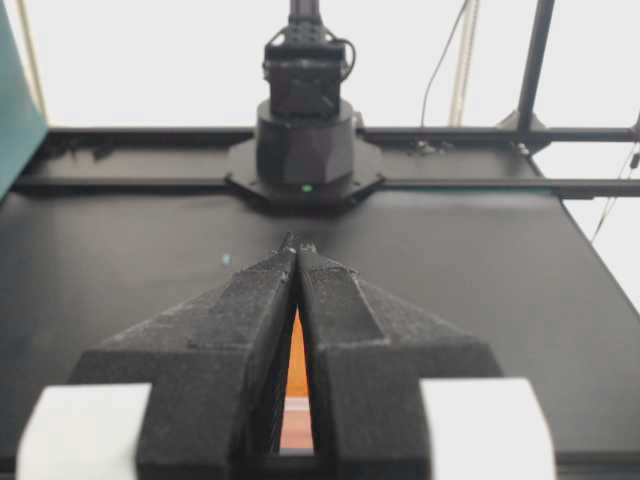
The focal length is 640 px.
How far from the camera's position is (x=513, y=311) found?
1.911 feet

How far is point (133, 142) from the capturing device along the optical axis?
92.2 cm

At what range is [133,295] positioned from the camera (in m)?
0.595

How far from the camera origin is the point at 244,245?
0.673 meters

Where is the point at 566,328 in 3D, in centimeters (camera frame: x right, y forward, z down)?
(22.9, 56.3, 8.2)

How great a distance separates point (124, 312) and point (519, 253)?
0.403m

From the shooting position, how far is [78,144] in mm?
914

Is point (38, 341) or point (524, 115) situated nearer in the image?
point (38, 341)

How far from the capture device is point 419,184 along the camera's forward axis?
0.796 metres

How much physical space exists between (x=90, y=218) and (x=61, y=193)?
0.272 feet

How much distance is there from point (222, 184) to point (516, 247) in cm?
35.6

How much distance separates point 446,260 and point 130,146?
1.635 ft

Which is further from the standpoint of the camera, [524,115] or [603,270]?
[524,115]

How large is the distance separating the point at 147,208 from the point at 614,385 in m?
0.518

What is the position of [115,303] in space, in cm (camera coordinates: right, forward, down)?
(-17.8, 58.6, 6.2)

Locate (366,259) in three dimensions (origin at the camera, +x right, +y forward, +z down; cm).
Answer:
(5.9, 65.3, 2.4)

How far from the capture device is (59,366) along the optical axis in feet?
1.680

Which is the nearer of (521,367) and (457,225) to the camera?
(521,367)

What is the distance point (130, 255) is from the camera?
0.656 m

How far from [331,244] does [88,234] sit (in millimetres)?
265

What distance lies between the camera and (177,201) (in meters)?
0.762
